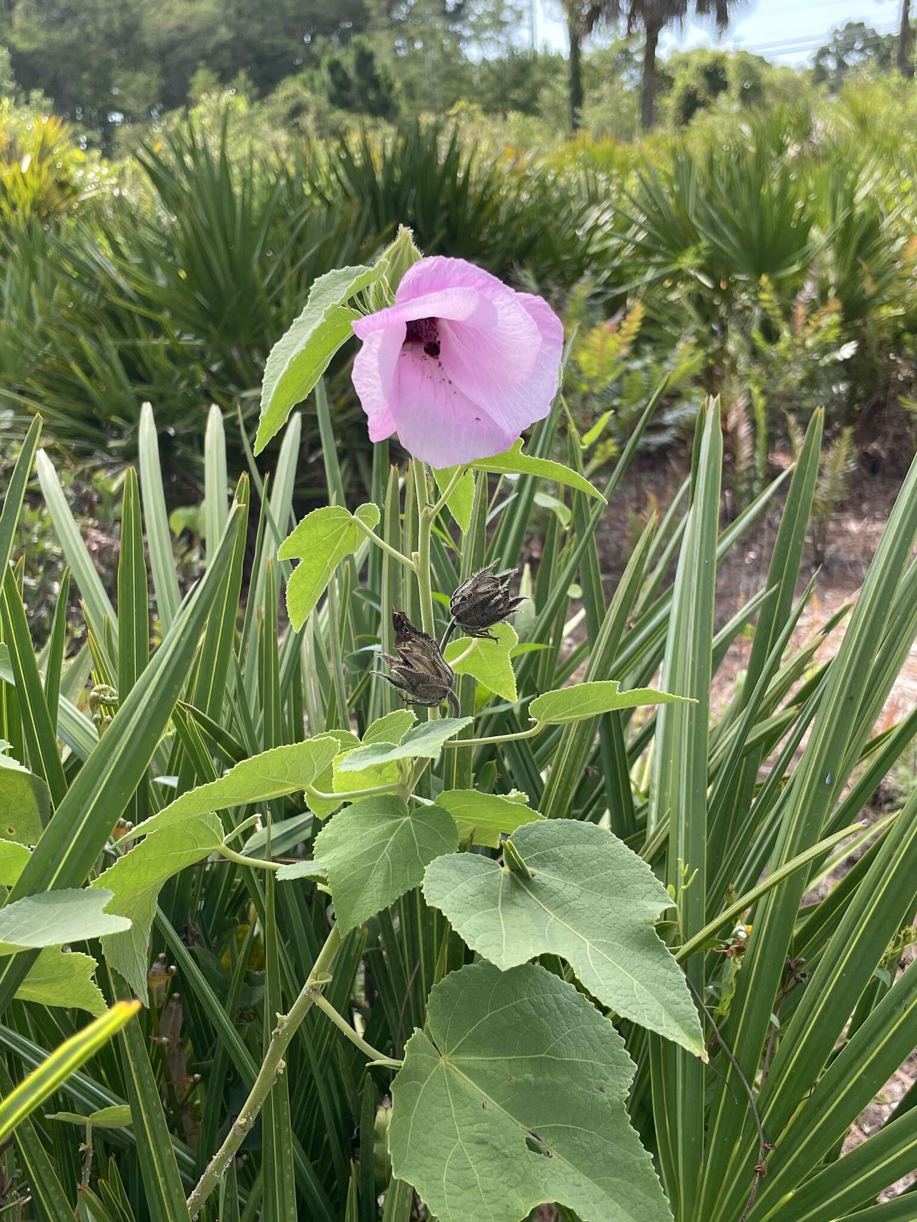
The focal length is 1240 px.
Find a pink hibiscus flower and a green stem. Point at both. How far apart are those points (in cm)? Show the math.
Pink hibiscus flower: at (456, 362), depth ≈ 43.9 cm
Green stem: at (267, 1073), depth ≈ 43.6 cm
Gap in the image plane ≈ 26.1 cm
Depth gap = 43.9 − 43.6 = 0.3 cm
Total distance = √(gap in the image plane² + depth gap²) = √(26.1² + 0.3²) = 26.1 cm
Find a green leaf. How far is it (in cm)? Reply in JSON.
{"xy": [572, 919], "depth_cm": 39.6}
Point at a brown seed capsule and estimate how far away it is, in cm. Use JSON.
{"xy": [418, 666], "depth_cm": 43.7}
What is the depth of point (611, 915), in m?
0.40
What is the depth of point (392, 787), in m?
0.43
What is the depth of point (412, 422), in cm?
42.2
